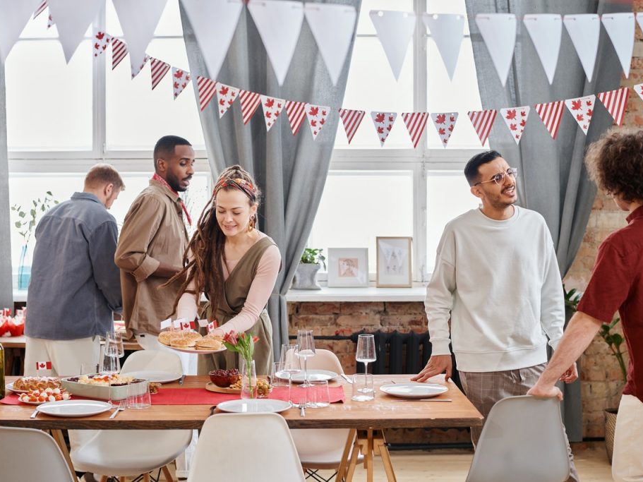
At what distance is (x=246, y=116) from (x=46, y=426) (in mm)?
2217

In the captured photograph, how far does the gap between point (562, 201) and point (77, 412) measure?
124 inches

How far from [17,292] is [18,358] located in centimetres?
55

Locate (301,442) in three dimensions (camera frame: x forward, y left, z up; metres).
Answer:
(2.96, 0.08, -0.82)

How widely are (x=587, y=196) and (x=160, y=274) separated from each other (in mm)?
2546

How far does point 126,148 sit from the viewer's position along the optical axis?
182 inches

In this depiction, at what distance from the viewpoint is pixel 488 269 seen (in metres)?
2.74

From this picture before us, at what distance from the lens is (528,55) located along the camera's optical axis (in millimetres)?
4353

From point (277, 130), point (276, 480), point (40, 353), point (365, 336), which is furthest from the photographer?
point (277, 130)

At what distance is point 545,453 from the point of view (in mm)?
2331

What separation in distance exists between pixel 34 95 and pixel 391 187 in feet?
7.77

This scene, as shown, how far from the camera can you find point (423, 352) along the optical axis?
4302 mm

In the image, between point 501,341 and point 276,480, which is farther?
point 501,341

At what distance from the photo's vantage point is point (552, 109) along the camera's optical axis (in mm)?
4176

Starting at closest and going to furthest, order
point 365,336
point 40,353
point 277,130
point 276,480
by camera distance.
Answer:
point 276,480
point 365,336
point 40,353
point 277,130

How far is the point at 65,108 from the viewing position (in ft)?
15.3

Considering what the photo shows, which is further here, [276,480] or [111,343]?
[111,343]

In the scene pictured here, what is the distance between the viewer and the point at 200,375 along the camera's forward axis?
294 cm

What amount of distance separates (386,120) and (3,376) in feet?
7.77

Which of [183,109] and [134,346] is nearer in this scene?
[134,346]

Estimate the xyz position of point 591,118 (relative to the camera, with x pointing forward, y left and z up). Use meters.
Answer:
(4.37, -1.64, 0.75)

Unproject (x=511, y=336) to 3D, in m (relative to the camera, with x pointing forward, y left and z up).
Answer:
(2.71, -0.71, -0.36)

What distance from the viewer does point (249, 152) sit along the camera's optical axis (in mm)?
4278
